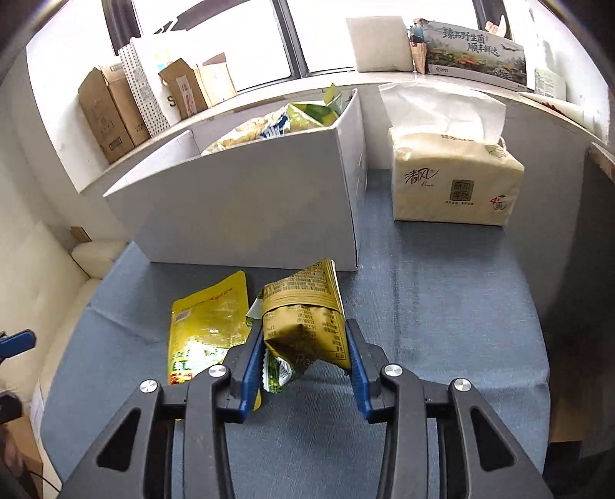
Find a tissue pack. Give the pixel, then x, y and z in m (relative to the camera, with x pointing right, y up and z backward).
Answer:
(454, 184), at (0.136, 0.073, -0.172)

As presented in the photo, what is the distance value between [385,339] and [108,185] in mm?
759

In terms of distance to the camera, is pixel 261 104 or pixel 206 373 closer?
pixel 206 373

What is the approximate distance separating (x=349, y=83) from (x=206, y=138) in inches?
9.76

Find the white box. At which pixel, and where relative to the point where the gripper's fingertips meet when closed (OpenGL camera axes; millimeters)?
(250, 207), offset (-40, 80, -41)

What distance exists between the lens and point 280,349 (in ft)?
0.328

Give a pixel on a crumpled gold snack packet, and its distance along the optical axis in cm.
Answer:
(307,318), 10.0 cm

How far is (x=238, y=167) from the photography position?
0.145 meters

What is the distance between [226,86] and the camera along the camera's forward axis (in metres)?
0.638

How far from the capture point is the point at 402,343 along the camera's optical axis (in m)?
0.146

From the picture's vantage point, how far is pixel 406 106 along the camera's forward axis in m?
0.177

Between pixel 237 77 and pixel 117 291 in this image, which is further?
pixel 237 77

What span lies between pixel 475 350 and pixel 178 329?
23.5 cm

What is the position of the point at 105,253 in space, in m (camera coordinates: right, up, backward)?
(-0.746, 0.047, -0.663)

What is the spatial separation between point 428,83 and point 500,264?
0.186 metres

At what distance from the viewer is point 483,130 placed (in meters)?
0.148

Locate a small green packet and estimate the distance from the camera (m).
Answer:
[275, 370], 0.103 m

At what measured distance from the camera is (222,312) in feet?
0.615

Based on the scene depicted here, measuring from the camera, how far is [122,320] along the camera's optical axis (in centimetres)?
22.4

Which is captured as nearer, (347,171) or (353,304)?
(347,171)

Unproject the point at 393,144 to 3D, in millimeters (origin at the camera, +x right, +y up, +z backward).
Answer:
(85, 115, -191)
